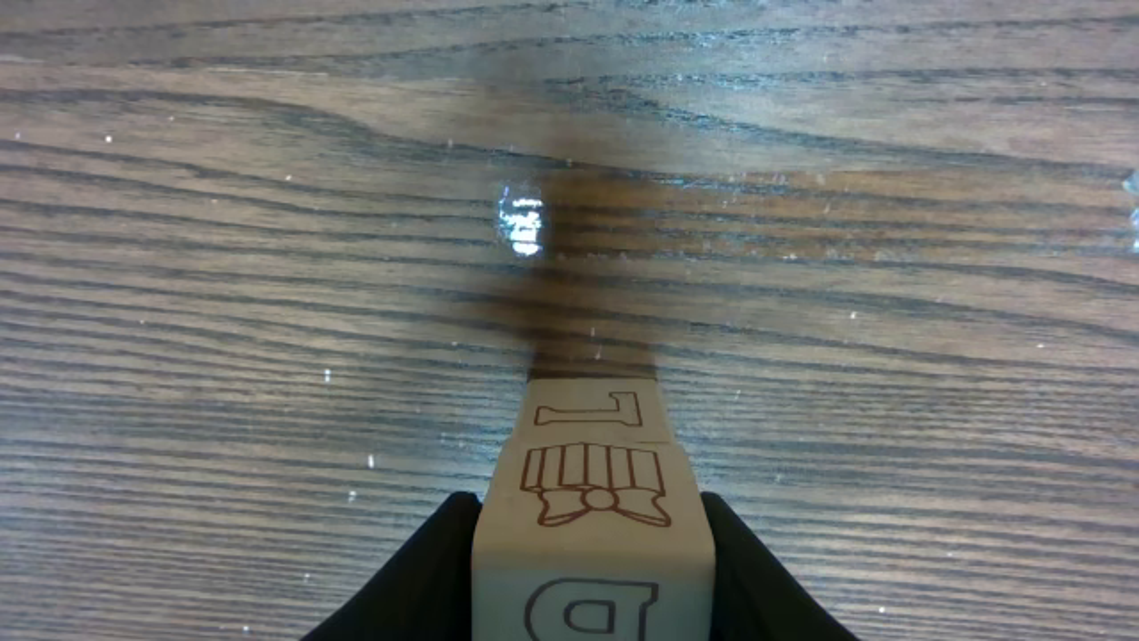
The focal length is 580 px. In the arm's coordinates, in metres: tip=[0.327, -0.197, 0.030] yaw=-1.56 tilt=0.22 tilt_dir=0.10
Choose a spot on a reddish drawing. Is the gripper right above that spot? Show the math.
Reddish drawing: pixel (588, 478)
Where the gripper would land: (565, 526)
Offset right in the image ~ 0.003 m
Offset up in the image ~ 0.011 m
Image right, in the arm's axes = (cos(yaw), sin(yaw)) = (cos(-1.56), sin(-1.56)) = (0.011, -1.000)
Image up, in the arm's axes = (-sin(yaw), cos(yaw)) = (1.000, 0.011)
Move = offset right * image right + offset up * image up = 0.003 * (0.011, -1.000) + 0.011 * (1.000, 0.011) = (0.011, -0.003) m
Target = tip + move = (0.327, -0.197) + (0.011, -0.003) = (0.338, -0.200) m
Distance to move = sqrt(0.011**2 + (-0.003)**2) = 0.011 m
Lined up (within 0.02 m)? 0.011 < 0.02, so yes
